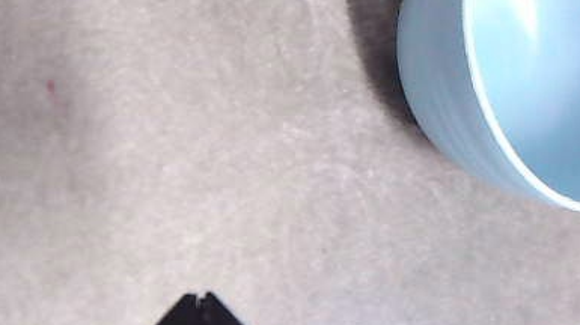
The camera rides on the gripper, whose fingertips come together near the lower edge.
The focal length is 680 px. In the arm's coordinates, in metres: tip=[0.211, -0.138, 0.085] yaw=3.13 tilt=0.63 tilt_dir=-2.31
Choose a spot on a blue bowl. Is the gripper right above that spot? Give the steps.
Blue bowl: at (534, 26)
Spot straight below the gripper: (84, 291)
Gap right in the image ~ 0.186 m
Gap up in the image ~ 0.102 m
Image right, in the arm's axes = (cos(yaw), sin(yaw)) = (cos(3.13), sin(3.13)) = (-1.000, 0.012)
Image up, in the arm's axes = (-sin(yaw), cos(yaw)) = (-0.012, -1.000)
Move = gap right * image right + gap up * image up = 0.186 * (-1.000, 0.012) + 0.102 * (-0.012, -1.000) = (-0.187, -0.100) m
Goal = tip + move = (0.211, -0.138) + (-0.187, -0.100) = (0.024, -0.238) m
Distance to move = sqrt((-0.187)**2 + (-0.100)**2) = 0.212 m
Lined up (within 0.02 m)? 0.212 >= 0.02, so no
